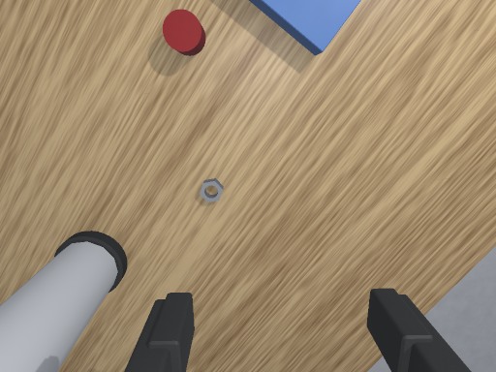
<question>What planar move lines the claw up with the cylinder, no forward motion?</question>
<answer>2.7 inches left, 4.8 inches up</answer>
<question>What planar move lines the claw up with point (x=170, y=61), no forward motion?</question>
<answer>3.7 inches left, 3.9 inches up</answer>
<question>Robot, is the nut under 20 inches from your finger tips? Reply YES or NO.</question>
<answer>YES</answer>
